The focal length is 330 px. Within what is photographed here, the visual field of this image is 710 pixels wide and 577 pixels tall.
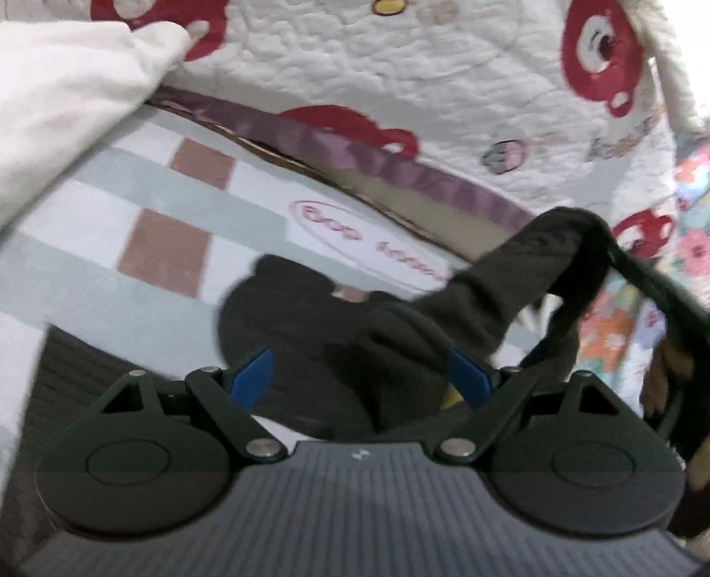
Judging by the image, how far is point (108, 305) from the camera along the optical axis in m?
0.178

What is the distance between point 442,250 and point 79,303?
0.540 metres

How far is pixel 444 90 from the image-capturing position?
0.376 metres

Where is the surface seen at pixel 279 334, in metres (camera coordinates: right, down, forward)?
(-0.062, 0.048, 0.261)

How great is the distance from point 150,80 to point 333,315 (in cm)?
30.9

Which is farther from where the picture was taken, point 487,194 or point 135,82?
point 487,194

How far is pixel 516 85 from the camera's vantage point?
1.221ft

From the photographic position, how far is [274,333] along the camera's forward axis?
0.258 m

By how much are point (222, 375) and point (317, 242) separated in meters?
0.273

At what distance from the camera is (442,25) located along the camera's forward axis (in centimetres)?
31.1

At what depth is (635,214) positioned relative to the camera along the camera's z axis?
538 millimetres

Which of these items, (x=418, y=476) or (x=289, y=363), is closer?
(x=418, y=476)

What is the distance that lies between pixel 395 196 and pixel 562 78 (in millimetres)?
333

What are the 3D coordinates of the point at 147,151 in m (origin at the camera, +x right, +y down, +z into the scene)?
(-0.214, -0.126, 0.276)

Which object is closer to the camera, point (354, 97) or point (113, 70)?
point (113, 70)

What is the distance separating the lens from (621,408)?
62 mm

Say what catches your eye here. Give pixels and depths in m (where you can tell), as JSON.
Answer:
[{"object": "dark knit garment", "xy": [524, 284]}, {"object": "checked bed sheet", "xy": [133, 213], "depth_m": 0.230}]

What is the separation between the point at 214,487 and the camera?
0.162ft
